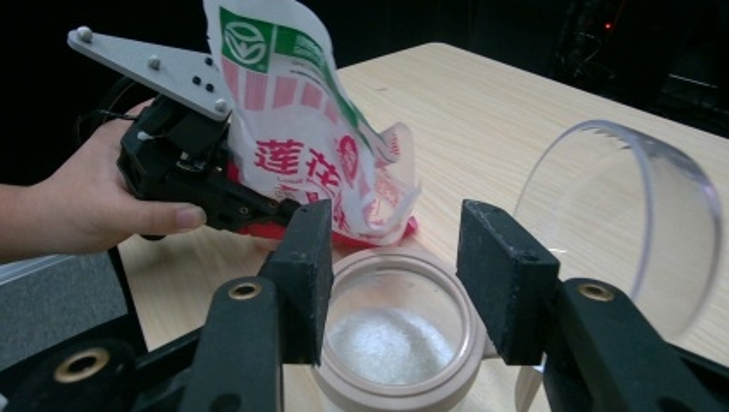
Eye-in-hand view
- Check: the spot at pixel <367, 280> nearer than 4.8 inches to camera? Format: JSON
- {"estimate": false}
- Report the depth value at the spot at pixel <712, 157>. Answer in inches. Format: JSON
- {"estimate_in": 15.7}
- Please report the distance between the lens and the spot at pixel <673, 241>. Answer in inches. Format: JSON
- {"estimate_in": 3.2}
